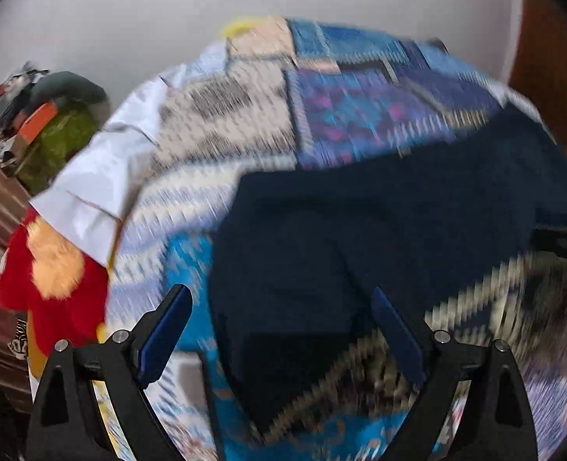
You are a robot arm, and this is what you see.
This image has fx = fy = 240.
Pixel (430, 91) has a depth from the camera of 26.6 cm.
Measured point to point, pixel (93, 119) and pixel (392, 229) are 159.1 cm apart.
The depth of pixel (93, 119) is 96.5 cm.
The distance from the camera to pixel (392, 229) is 18.1 cm.
